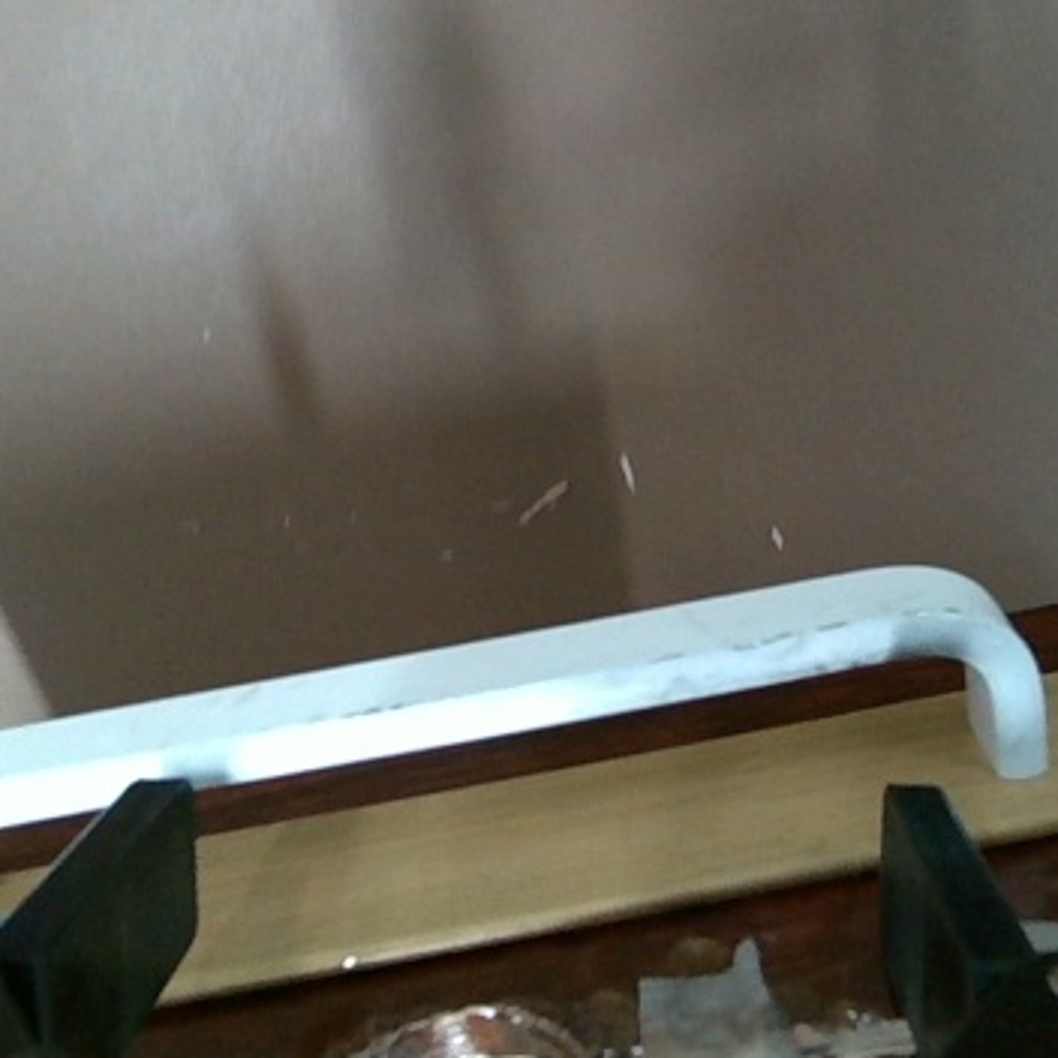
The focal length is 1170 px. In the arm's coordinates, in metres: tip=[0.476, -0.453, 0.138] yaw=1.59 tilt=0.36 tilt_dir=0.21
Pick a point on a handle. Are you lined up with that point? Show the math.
Handle: at (458, 695)
Going straight down, the gripper lands at: (530, 373)
Offset right in the picture ≈ -0.012 m
Offset up in the picture ≈ 0.015 m (measured in the arm's xy plane; from this camera angle, the point appears below the landing spot)
Picture right, in the arm's axes = (cos(yaw), sin(yaw)) = (cos(1.59), sin(1.59)) = (-0.019, 1.000)
Picture up, in the arm's axes = (-sin(yaw), cos(yaw)) = (-1.000, -0.019)
Move = offset right × picture right + offset up × picture up = -0.012 × (-0.019, 1.000) + 0.015 × (-1.000, -0.019) = (-0.015, -0.012) m
Target = tip + move = (0.476, -0.453) + (-0.015, -0.012) = (0.461, -0.465) m
Distance to move = √((-0.015)² + (-0.012)²) = 0.019 m
Lined up (within 0.02 m)? 0.019 < 0.02, so yes
